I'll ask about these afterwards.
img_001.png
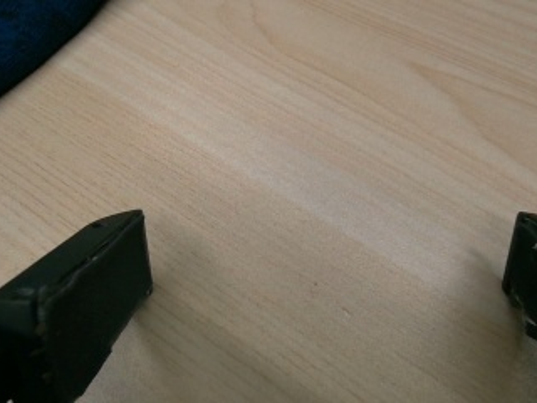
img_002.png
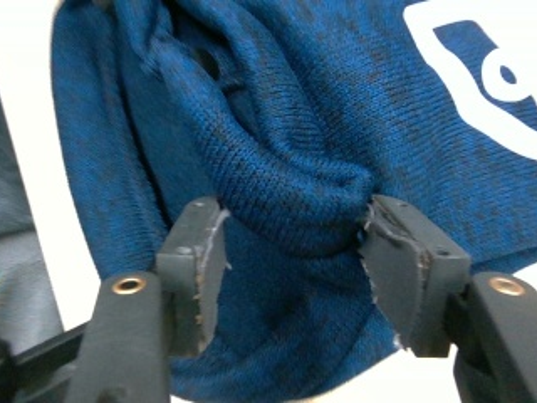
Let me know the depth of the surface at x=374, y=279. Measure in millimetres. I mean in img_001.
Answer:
about 102 mm
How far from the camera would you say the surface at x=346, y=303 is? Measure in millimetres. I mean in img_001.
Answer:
about 100 mm
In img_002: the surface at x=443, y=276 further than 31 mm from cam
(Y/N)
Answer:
Y
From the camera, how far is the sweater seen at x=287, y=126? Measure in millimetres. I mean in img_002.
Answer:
about 113 mm
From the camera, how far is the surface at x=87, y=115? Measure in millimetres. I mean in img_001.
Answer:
about 134 mm
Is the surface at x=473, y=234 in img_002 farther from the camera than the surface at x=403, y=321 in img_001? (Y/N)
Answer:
Y
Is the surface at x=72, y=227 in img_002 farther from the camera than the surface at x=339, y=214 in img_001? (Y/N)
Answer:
Y
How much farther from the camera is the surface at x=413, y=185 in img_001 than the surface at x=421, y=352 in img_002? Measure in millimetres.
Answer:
37 mm
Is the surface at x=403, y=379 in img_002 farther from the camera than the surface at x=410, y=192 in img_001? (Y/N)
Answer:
Y
